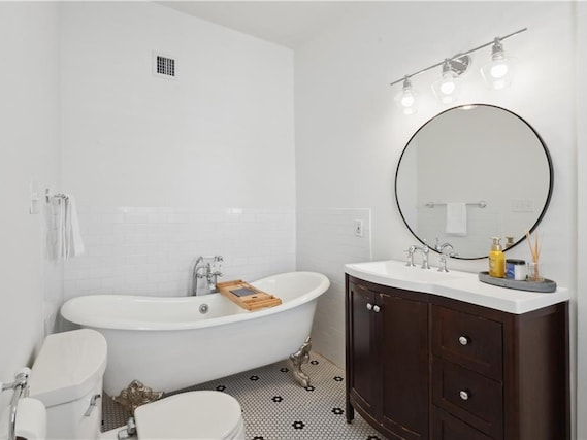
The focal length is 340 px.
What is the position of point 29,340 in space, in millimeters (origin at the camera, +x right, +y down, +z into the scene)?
(-1061, 484, 1345)

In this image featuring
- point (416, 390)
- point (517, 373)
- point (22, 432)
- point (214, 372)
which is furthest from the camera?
point (214, 372)

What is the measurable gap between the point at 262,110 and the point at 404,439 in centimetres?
277

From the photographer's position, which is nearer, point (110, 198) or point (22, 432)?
point (22, 432)

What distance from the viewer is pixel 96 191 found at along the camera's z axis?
8.20ft

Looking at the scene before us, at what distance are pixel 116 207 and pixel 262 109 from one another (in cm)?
158

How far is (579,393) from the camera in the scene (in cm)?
148

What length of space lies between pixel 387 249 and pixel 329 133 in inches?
45.9

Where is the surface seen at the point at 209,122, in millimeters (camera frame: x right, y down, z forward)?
(-735, -860, 2972)

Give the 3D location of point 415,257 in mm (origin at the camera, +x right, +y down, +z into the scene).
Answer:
(792, 242, 2235)

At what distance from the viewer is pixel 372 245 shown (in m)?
2.55

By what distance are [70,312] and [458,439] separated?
2.12m

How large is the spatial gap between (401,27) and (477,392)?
223 cm

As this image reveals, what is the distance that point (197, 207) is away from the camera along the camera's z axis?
9.53 feet

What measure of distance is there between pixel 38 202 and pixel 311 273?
1.95 meters

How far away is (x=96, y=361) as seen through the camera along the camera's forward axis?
4.20 ft

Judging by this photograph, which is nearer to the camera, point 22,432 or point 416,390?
point 22,432

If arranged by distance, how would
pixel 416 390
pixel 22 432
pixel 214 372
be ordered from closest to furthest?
1. pixel 22 432
2. pixel 416 390
3. pixel 214 372

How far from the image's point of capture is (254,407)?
7.36ft

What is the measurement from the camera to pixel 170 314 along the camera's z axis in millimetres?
2550

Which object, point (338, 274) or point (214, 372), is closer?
point (214, 372)

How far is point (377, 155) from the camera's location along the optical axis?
8.30 ft

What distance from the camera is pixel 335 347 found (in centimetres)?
287
